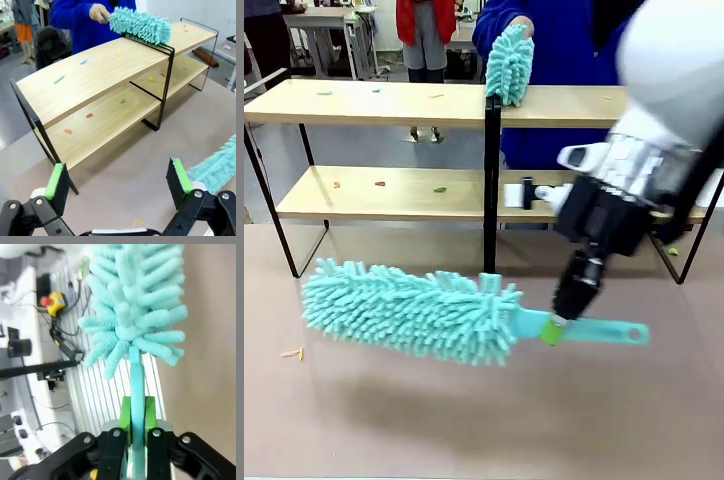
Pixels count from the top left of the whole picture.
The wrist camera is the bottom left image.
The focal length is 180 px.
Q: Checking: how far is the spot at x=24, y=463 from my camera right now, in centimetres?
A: 84.6 centimetres.
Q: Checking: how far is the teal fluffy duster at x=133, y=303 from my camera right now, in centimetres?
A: 10.3 centimetres.
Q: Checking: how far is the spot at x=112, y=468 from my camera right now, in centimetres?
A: 7.4 centimetres.
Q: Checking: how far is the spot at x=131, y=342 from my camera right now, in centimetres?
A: 11.3 centimetres.
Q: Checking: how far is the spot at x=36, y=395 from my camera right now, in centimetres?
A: 73.4 centimetres.
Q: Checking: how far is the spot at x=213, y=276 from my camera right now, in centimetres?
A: 26.3 centimetres.
